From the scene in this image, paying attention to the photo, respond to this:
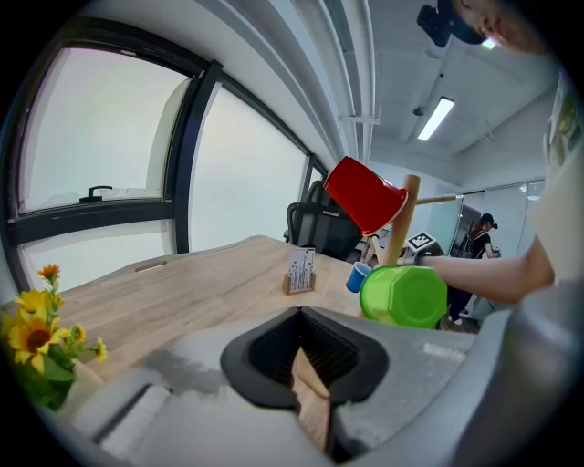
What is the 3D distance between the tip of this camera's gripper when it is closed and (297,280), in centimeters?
32.3

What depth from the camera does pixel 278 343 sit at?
7.5cm

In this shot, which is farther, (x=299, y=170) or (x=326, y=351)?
(x=299, y=170)

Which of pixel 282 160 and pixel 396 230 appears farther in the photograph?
pixel 282 160

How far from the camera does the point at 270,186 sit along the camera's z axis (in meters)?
1.39

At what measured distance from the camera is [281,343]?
0.254 ft

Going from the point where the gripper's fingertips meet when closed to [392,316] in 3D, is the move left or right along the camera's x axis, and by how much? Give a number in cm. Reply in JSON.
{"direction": "right", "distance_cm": 5.9}

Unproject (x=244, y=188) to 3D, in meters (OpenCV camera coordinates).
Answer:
(-0.443, -0.418, 1.091)

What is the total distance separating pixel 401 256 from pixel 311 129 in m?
1.43

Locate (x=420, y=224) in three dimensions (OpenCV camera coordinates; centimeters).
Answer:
(300.8, -30.7, 267.1)

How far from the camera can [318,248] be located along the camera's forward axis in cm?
95.9

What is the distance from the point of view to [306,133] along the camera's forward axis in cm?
129.1

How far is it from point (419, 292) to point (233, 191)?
46.08 inches

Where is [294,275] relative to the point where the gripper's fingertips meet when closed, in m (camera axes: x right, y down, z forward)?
(-0.014, 0.063, 0.305)

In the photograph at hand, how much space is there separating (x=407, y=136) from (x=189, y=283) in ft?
14.18

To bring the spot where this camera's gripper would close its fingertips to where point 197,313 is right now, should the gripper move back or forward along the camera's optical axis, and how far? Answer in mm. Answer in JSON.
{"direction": "forward", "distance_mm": 150}

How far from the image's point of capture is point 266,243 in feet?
2.67

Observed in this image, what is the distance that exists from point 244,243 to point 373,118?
1585mm

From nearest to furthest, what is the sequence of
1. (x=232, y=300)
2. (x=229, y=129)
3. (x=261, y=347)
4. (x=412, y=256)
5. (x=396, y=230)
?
(x=261, y=347) → (x=396, y=230) → (x=412, y=256) → (x=232, y=300) → (x=229, y=129)

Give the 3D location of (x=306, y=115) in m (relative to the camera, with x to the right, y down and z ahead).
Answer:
(0.085, -1.047, 0.949)

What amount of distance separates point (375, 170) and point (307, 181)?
211.3 cm

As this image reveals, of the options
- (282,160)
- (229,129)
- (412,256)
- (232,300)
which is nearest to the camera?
(412,256)

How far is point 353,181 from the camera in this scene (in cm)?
13.0

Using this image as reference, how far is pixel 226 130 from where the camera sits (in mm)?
759

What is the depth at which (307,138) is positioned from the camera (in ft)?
4.59

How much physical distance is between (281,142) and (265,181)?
49.2 cm

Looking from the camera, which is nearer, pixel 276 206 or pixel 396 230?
pixel 396 230
